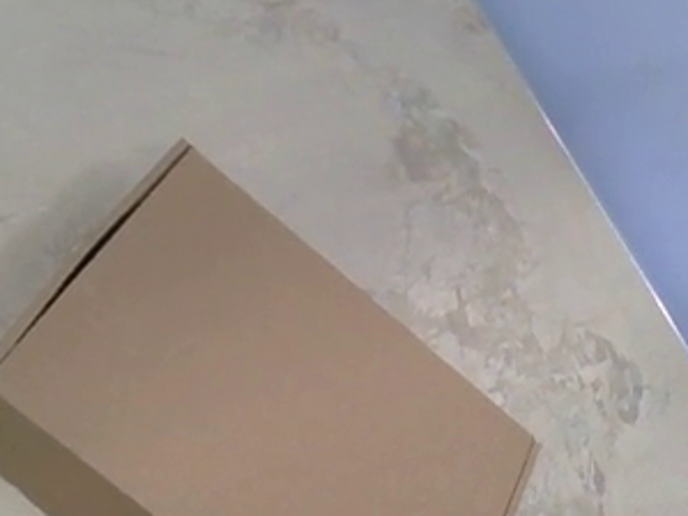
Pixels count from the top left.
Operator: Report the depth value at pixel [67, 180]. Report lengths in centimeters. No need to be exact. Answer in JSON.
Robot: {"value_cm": 55}
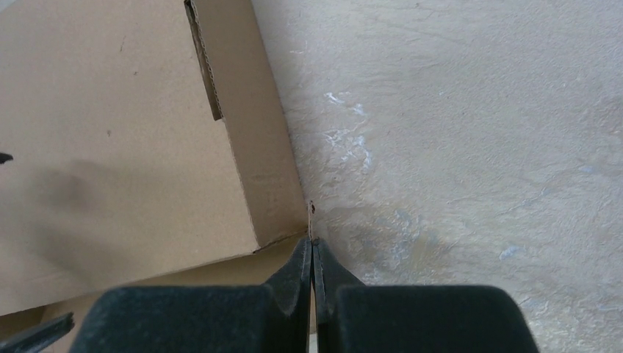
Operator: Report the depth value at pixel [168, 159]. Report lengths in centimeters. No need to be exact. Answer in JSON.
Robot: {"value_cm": 15}
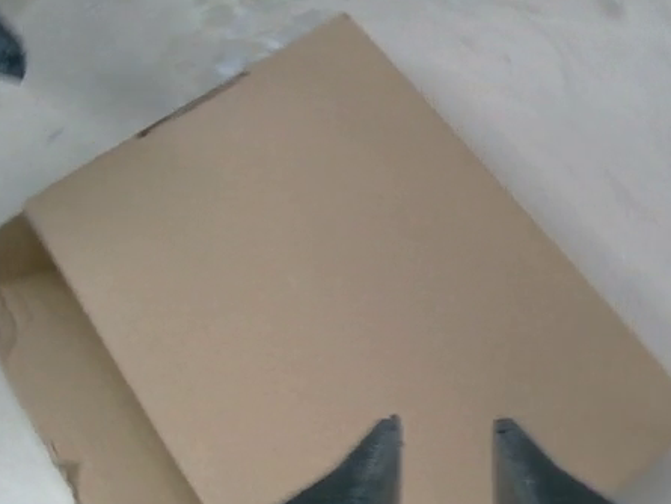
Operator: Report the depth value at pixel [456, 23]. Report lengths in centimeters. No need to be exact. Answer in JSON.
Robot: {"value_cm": 41}
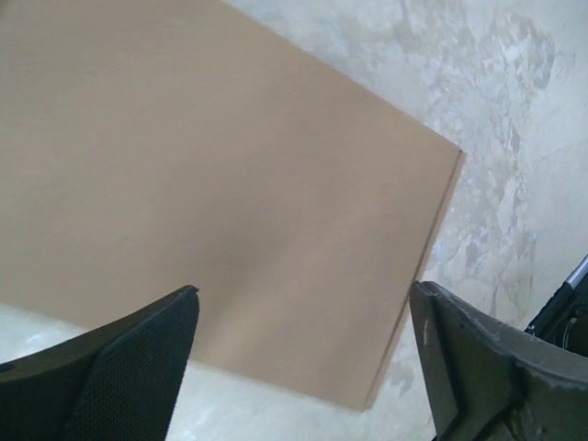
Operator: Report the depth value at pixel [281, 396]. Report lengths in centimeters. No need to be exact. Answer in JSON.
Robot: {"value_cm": 28}
